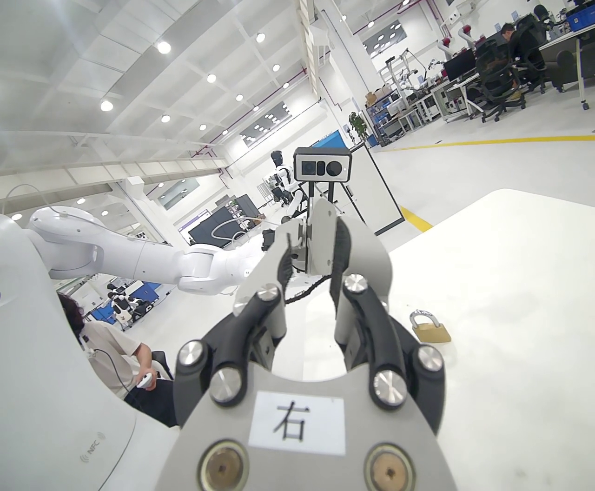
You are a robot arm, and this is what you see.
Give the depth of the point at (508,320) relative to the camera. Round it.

29 cm

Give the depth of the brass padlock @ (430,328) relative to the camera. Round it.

32 cm

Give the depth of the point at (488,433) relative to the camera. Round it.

21 cm

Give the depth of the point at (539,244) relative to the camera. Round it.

35 cm

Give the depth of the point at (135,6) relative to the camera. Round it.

266 cm

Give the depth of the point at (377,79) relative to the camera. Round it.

557 cm

